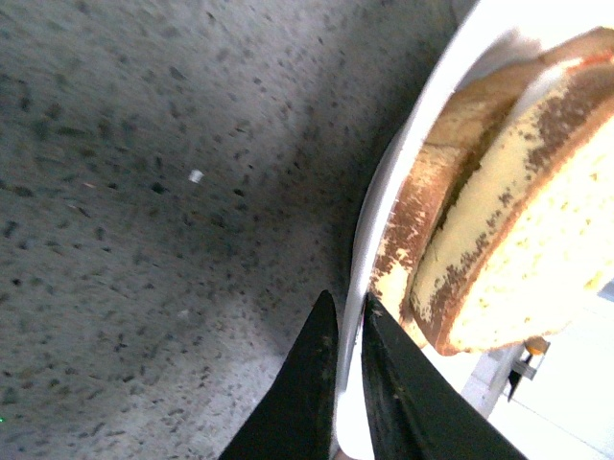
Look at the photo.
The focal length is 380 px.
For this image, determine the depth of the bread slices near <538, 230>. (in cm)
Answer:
It's about 10.4 centimetres away.
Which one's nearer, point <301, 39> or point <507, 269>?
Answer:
Point <301, 39> is closer to the camera.
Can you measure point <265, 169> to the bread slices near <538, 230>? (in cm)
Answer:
Roughly 7.6 centimetres in a straight line.
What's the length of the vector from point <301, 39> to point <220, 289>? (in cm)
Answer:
My estimate is 6.4 centimetres.
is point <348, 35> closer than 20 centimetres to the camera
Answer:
yep
